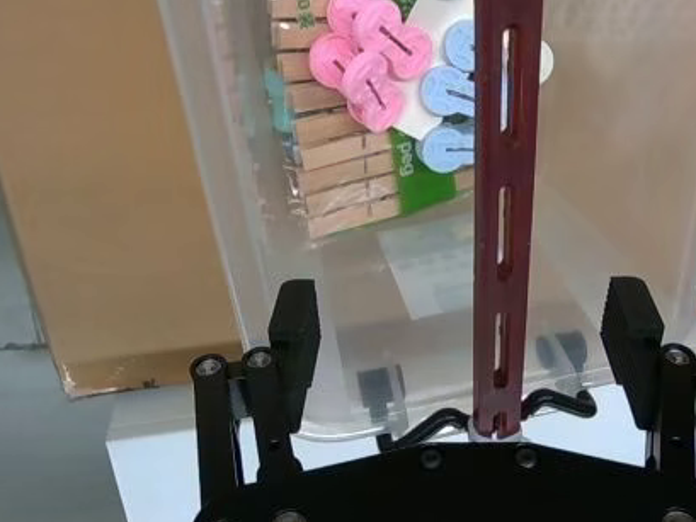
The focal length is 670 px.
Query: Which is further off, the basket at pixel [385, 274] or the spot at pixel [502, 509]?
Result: The basket at pixel [385, 274] is further.
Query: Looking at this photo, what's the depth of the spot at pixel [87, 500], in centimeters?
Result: 121.2 centimeters or so.
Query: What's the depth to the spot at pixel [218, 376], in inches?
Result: About 6.1 inches.
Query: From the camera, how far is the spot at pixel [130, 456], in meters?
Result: Approximately 0.447 meters.
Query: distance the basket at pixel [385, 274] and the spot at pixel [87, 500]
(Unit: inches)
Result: approx 41.6 inches
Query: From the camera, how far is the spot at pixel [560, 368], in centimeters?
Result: Roughly 30.2 centimeters.
